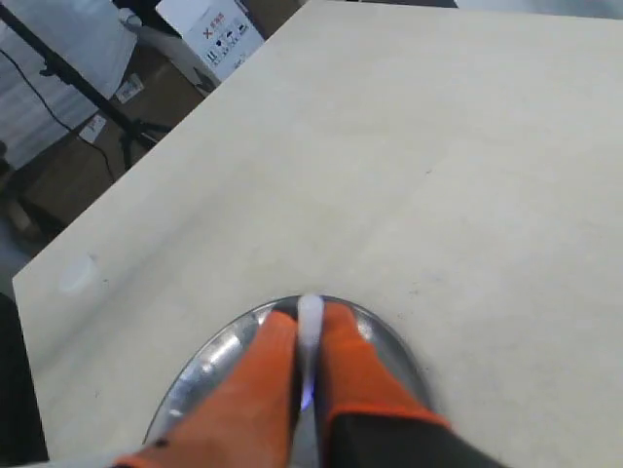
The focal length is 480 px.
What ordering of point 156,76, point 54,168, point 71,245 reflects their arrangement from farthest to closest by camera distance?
point 156,76, point 54,168, point 71,245

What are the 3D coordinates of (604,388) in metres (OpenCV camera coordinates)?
(0.179, 0.106, 0.296)

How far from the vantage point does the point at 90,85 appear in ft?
4.010

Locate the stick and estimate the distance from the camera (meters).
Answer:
[310,318], 0.106 meters

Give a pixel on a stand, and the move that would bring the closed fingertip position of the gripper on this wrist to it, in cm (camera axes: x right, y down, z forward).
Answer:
(89, 88), offset (-55.7, -34.8, 109.9)

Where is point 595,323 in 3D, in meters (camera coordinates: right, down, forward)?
(0.188, 0.072, 0.320)

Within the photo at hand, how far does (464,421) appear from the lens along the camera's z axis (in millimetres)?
323

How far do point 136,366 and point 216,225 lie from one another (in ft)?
0.600

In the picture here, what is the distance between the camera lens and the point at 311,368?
0.327 feet

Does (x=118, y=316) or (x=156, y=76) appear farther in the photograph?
(x=156, y=76)

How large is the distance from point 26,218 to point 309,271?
1101 mm

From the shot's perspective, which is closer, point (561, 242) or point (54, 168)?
point (561, 242)

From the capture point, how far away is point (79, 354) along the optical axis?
1.913 ft

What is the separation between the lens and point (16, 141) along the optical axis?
1294 mm

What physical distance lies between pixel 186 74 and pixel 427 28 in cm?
104.2

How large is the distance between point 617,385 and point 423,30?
48.4 centimetres

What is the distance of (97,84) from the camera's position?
1332mm

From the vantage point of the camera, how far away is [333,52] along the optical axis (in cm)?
71.7

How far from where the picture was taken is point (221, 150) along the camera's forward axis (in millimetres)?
708
